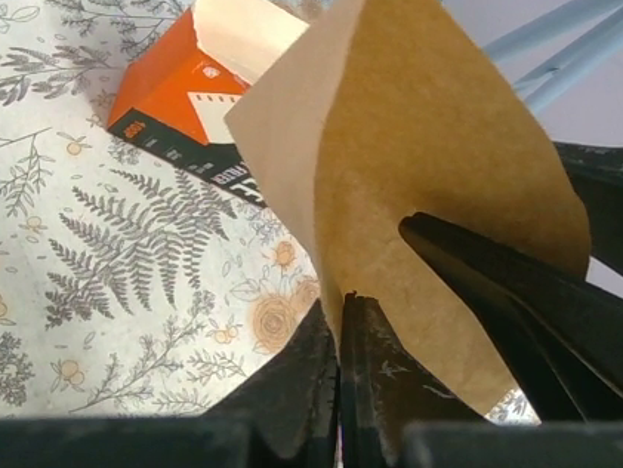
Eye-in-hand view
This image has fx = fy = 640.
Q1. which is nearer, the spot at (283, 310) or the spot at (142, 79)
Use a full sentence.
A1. In the depth comparison of the spot at (283, 310) and the spot at (142, 79), the closer one is the spot at (142, 79).

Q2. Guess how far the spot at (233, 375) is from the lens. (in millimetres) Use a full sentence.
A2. Relative to the camera, the spot at (233, 375) sits at a depth of 460 mm.

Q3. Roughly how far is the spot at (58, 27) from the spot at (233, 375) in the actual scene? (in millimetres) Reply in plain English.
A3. Straight-line distance, the spot at (58, 27) to the spot at (233, 375): 265 mm.

